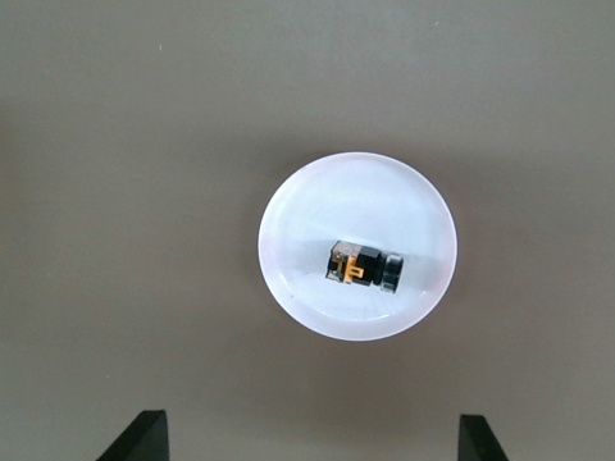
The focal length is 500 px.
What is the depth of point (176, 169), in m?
0.464
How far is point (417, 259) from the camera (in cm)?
47.4
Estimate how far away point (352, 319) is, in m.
0.495
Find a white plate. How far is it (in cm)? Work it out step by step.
Pixel: (363, 199)
Opposite edges: (259, 246), (456, 246)
Span in pixels = 456 − 259 = 197 px
True span ≈ 18.4 cm
Depth = focal length × true span / span in pixels = 500 × 18.4 / 197 = 46.7 cm
